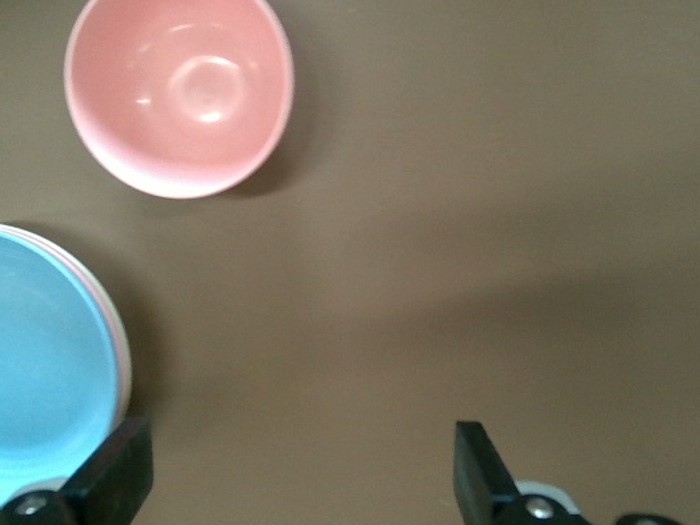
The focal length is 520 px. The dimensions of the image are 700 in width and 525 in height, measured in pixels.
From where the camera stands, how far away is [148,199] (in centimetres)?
36.4

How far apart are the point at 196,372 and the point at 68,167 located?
175 mm

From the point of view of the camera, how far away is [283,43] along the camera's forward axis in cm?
29.0

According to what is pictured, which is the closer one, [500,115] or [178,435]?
[500,115]

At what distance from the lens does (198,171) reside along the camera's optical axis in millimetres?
330

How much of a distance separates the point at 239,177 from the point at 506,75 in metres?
0.186

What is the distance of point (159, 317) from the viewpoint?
0.377 meters

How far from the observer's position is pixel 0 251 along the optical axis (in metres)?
0.352

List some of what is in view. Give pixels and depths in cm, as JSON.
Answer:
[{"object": "pink plate", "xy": [116, 325], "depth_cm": 34.7}]

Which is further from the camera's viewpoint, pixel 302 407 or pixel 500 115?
pixel 302 407

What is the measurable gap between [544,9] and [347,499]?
36.9 centimetres

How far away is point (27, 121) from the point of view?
0.360 metres

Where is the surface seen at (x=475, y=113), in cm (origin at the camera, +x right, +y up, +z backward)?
(8.3, 9.9, -34.1)

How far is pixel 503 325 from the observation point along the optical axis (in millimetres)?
361

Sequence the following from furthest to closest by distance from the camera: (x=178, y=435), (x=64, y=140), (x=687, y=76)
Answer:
(x=178, y=435), (x=64, y=140), (x=687, y=76)

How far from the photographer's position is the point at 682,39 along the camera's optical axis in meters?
0.326

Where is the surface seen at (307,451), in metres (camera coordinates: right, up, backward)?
(-0.032, -0.140, -0.386)

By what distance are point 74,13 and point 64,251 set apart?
0.165m
